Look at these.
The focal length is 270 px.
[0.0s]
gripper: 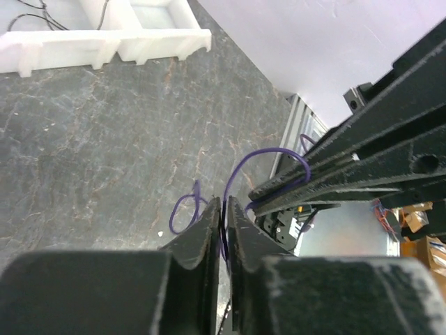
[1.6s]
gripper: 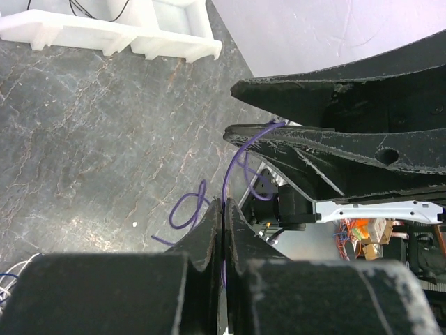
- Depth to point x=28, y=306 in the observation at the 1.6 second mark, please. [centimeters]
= 3.0
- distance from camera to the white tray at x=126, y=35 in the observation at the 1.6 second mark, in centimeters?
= 35.1
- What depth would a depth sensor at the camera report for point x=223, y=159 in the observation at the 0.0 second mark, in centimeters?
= 49.8
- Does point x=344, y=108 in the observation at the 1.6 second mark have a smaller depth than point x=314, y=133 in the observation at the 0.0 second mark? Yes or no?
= Yes.
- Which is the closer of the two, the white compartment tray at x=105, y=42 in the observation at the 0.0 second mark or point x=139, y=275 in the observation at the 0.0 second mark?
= point x=139, y=275 in the observation at the 0.0 second mark
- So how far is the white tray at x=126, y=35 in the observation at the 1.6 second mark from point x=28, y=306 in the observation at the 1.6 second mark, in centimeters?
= 38.7
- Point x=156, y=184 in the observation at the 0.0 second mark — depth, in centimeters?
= 39.9
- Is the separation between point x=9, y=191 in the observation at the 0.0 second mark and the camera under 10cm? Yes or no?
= No.
